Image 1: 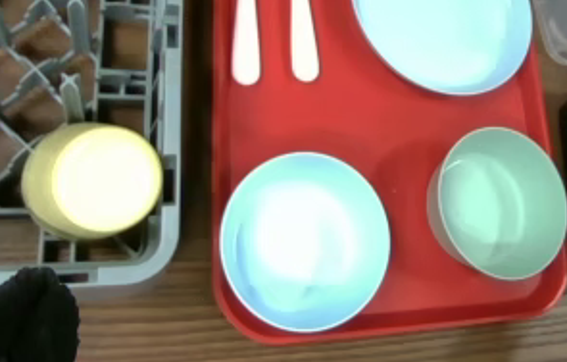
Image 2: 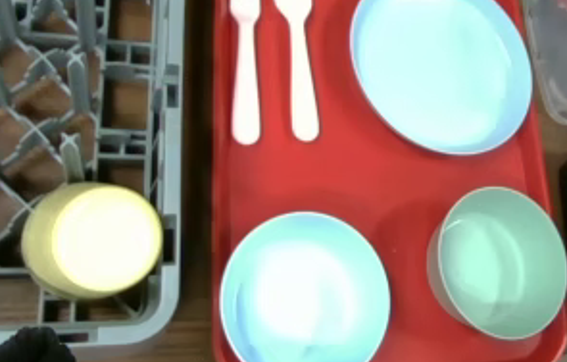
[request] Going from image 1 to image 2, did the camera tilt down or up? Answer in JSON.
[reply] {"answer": "up"}
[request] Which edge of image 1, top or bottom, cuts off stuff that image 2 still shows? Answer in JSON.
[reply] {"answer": "top"}
